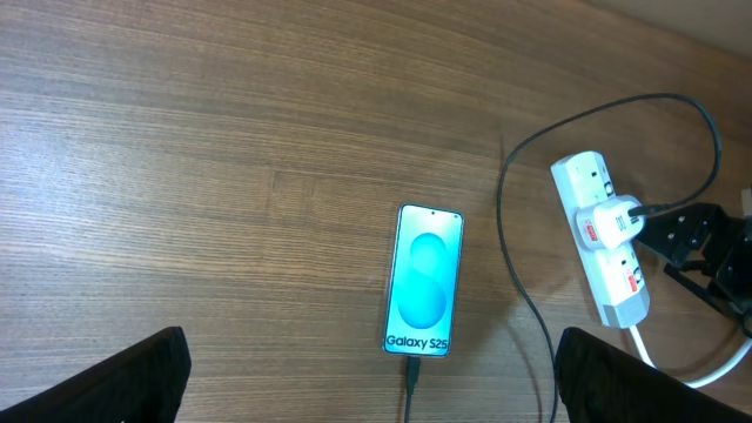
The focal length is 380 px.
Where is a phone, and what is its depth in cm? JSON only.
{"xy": [429, 227], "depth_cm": 38.7}
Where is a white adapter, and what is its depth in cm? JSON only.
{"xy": [604, 228], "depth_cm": 40.1}
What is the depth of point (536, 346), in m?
0.422
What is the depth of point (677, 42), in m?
0.543
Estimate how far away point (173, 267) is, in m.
0.322
